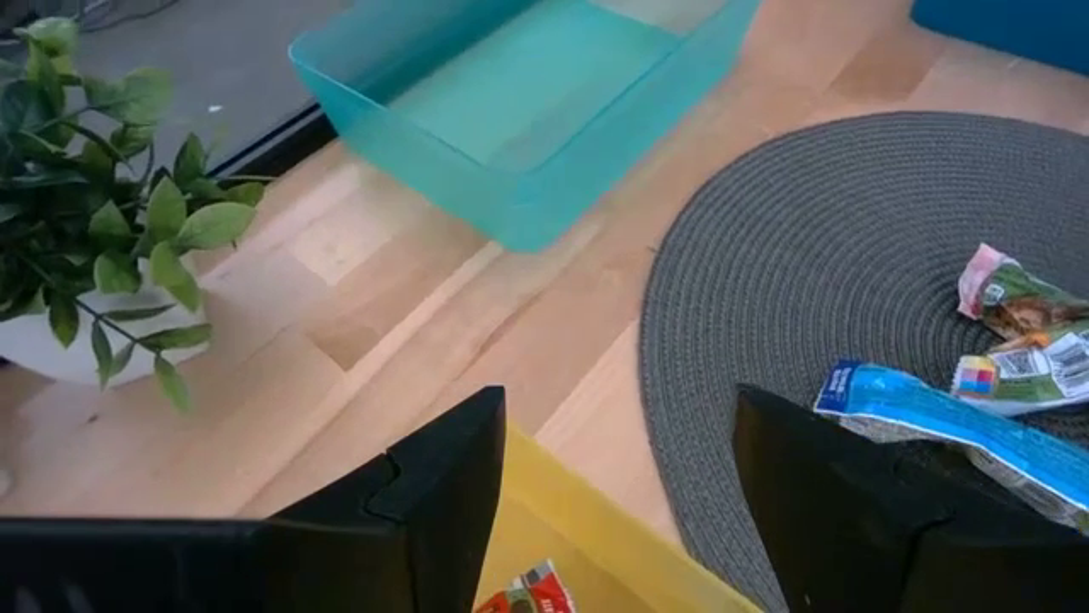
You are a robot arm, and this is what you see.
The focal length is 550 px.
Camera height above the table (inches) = 9.3
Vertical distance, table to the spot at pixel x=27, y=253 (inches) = 3.6
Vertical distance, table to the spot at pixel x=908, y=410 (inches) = 1.3
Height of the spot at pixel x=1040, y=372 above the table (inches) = 0.9
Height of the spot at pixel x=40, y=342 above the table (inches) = 2.3
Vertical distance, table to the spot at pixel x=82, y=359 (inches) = 1.7
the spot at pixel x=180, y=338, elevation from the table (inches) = 1.7
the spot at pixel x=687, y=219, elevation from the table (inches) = 0.0
